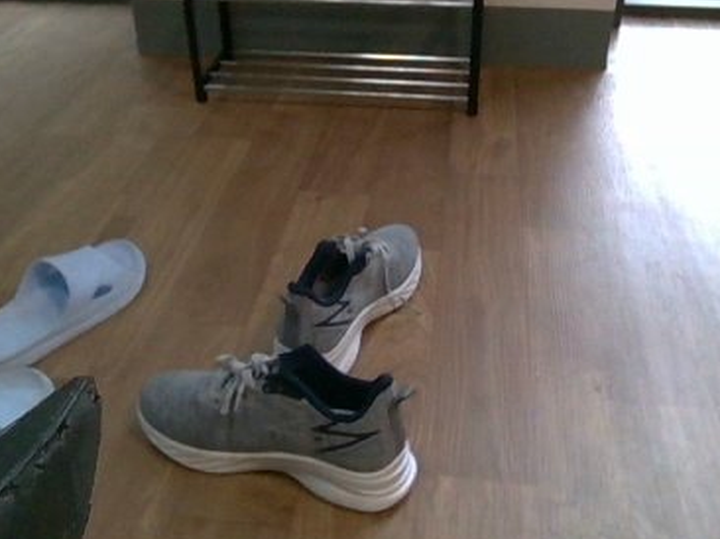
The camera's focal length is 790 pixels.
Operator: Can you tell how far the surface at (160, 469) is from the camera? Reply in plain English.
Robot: 72.9 cm.
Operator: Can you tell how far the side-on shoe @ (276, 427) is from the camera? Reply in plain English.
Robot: 65.8 cm.
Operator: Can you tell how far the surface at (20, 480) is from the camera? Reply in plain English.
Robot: 8.0 cm.
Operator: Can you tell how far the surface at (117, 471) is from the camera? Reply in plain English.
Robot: 72.8 cm.
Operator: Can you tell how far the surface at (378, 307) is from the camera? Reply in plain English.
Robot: 86.5 cm.
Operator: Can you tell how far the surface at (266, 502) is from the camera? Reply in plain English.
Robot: 70.2 cm.
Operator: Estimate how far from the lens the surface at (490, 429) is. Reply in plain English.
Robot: That's 76.0 cm.
